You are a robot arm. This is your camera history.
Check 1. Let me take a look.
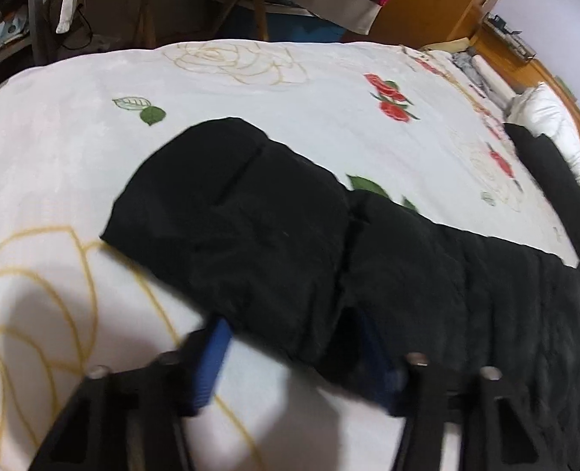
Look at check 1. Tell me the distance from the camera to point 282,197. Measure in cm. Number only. 12.2
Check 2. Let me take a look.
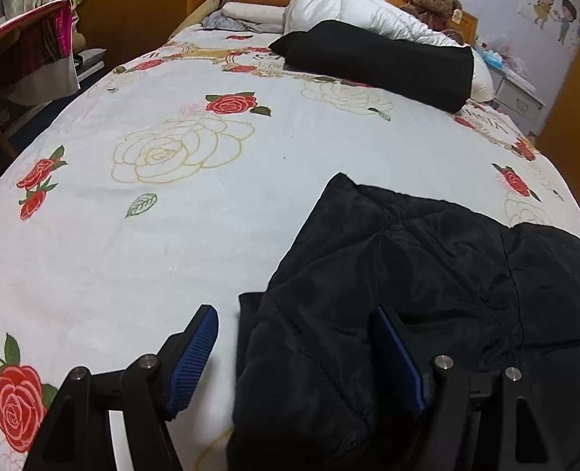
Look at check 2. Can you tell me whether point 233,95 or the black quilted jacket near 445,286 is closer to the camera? black quilted jacket near 445,286
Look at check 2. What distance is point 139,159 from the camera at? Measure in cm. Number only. 28.3
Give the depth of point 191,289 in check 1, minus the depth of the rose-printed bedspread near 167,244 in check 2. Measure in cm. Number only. -11.2
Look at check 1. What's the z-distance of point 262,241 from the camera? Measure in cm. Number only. 11.0
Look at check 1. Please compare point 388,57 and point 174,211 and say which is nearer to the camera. point 174,211
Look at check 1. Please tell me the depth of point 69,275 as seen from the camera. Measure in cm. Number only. 8.7
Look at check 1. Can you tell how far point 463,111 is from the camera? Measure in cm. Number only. 50.4
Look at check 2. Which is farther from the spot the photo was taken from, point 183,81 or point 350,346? point 183,81
